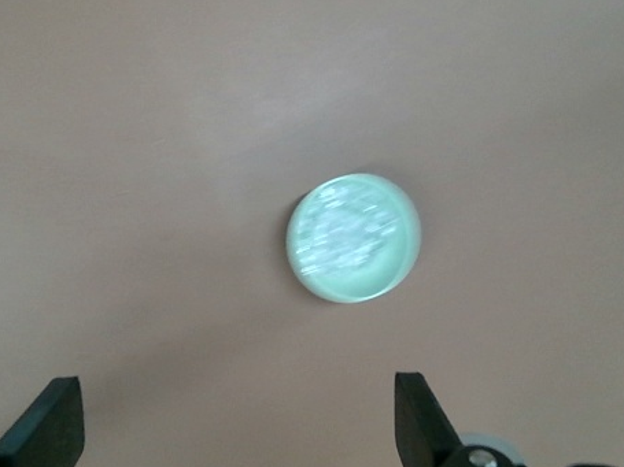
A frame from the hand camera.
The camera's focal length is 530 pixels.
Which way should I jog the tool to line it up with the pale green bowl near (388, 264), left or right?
Right

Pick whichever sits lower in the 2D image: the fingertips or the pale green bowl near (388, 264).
The fingertips

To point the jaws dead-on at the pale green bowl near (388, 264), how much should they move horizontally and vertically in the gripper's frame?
14.1 centimeters to the right; 7.1 centimeters down

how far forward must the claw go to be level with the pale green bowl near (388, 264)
41.7 centimeters

